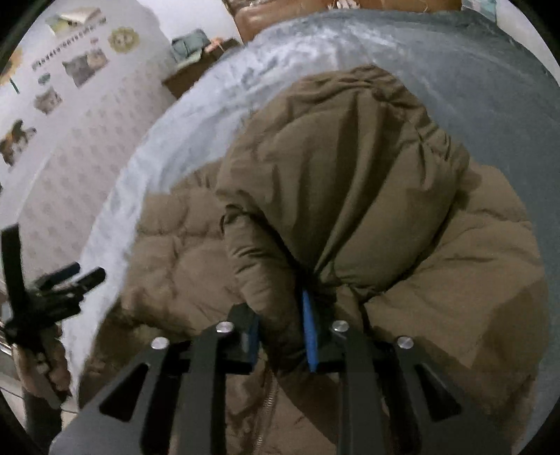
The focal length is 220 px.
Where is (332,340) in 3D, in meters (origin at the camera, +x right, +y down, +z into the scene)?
(0.020, 0.045, 0.077)

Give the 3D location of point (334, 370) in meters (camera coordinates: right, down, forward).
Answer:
(0.020, 0.055, 0.068)

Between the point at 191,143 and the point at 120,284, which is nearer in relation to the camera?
the point at 120,284

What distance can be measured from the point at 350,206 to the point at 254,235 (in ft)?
0.196

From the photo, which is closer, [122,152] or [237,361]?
[237,361]

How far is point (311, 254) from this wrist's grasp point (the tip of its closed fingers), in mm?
26

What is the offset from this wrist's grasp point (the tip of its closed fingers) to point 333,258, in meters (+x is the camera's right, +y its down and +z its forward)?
(0.032, -0.016, 0.009)

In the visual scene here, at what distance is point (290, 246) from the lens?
128 millimetres

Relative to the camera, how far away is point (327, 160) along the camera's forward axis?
0.384 ft

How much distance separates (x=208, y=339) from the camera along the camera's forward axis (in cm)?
7.1

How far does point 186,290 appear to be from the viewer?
0.657ft

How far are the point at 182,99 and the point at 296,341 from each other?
3.685 feet

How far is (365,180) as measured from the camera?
120 millimetres

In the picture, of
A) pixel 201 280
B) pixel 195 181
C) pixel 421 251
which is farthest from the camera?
pixel 195 181

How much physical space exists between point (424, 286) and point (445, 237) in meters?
0.043

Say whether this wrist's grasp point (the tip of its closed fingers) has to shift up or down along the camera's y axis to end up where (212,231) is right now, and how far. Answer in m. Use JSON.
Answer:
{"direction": "up", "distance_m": 0.033}

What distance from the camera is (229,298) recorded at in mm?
172

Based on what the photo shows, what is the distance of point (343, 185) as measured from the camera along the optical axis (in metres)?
0.122

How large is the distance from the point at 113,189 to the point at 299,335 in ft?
3.064

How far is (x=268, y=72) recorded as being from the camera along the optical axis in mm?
591

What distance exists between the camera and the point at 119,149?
138.1 cm

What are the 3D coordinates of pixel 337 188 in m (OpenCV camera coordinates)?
(0.032, -0.024, 0.122)

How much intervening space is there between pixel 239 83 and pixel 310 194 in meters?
0.718

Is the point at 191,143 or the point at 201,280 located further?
the point at 191,143

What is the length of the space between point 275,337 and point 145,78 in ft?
7.735

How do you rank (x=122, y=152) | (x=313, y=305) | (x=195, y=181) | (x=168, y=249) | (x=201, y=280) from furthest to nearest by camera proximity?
(x=122, y=152) → (x=195, y=181) → (x=168, y=249) → (x=201, y=280) → (x=313, y=305)

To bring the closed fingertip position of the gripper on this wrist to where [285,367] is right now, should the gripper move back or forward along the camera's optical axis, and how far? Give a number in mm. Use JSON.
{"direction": "back", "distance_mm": 33}
